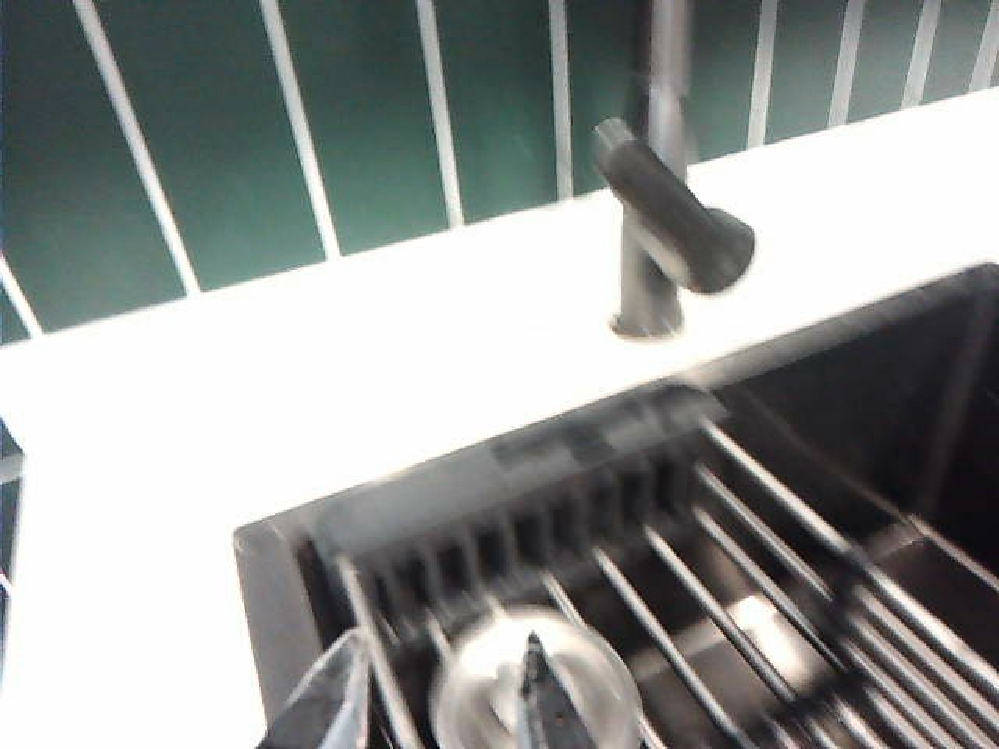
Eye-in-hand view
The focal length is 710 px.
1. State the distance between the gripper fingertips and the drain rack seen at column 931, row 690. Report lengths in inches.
10.1 inches in a straight line.
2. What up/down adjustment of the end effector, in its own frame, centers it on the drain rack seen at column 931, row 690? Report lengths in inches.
Go 6.1 inches down.
